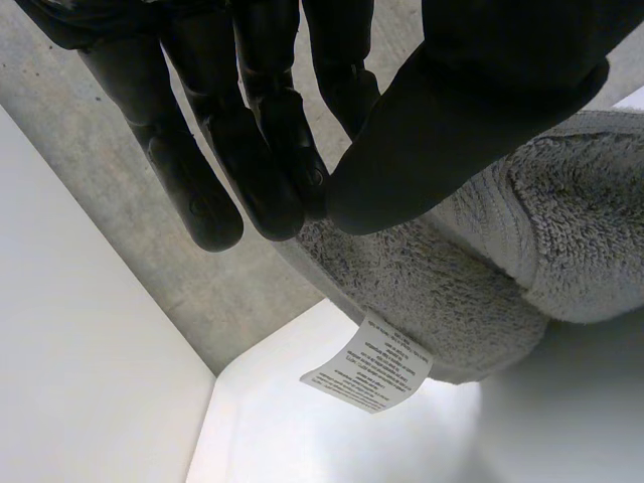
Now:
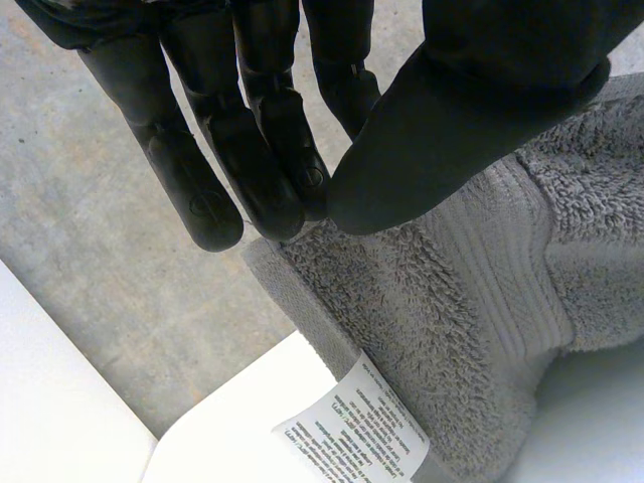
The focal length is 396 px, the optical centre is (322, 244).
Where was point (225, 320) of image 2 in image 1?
[278, 273]
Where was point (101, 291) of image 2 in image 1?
[167, 241]
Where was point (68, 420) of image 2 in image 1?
[147, 351]
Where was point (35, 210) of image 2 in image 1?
[110, 165]
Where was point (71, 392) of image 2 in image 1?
[146, 329]
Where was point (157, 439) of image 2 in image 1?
[215, 376]
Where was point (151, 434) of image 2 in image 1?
[210, 371]
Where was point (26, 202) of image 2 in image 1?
[103, 157]
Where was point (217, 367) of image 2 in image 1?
[269, 316]
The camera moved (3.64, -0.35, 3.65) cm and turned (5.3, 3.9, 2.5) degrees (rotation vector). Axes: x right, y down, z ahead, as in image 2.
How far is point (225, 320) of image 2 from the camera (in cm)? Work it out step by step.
In image 1: (278, 273)
Lens distortion: small
Corrected for the turn = (278, 273) rotated by (-5.3, -3.9, -2.5) degrees = (252, 313)
Disparity in x = 252 − 225 = 27 px
Pixels from centre = 252 − 322 = -70 px
Depth = (focal length × move right − pixels from centre × move ahead) / disparity = (396 × 3.64 − (-70) × 3.65) / 27 = (1441.44 − (-255.5)) / 27 = 1696.94 / 27 = 62.8 cm
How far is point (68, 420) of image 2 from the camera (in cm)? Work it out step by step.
In image 1: (147, 351)
Lens distortion: small
Corrected for the turn = (147, 351) rotated by (-5.3, -3.9, -2.5) degrees = (114, 405)
Disparity in x = 114 − 68 = 46 px
Pixels from centre = 114 − 322 = -208 px
Depth = (focal length × move right − pixels from centre × move ahead) / disparity = (396 × 3.64 − (-208) × 3.65) / 46 = (1441.44 − (-759.2)) / 46 = 2200.64 / 46 = 47.8 cm
